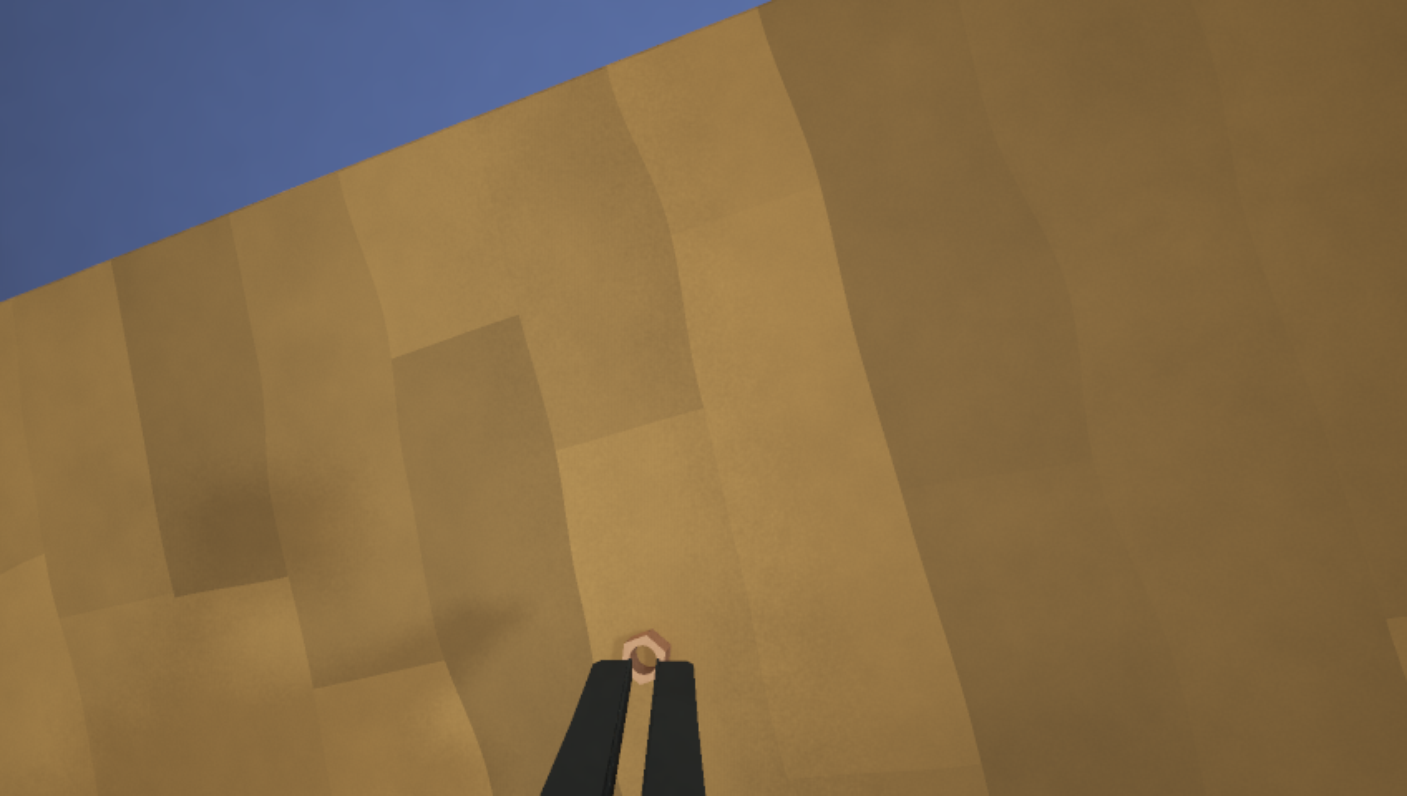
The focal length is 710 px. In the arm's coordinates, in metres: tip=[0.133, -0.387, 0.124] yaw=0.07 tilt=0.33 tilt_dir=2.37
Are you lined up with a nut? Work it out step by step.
Nut: at (654, 644)
Spot straight below the gripper: (732, 566)
Error right in the picture ≈ -0.023 m
Error up in the picture ≈ -0.021 m
Picture right, in the arm's axes = (cos(yaw), sin(yaw)) = (cos(0.07), sin(0.07)) = (0.998, 0.070)
Picture up, in the arm's axes = (-sin(yaw), cos(yaw)) = (-0.070, 0.998)
Move = error right · picture right + error up · picture up = -0.023 · (0.998, 0.070) + (-0.021) · (-0.070, 0.998) = (-0.021, -0.023) m
New position = tip + move = (0.133, -0.387) + (-0.021, -0.023) = (0.112, -0.410) m
Distance to move = √((-0.021)² + (-0.023)²) = 0.031 m
Lined up (within 0.02 m)? 0.031 ≥ 0.02, so no
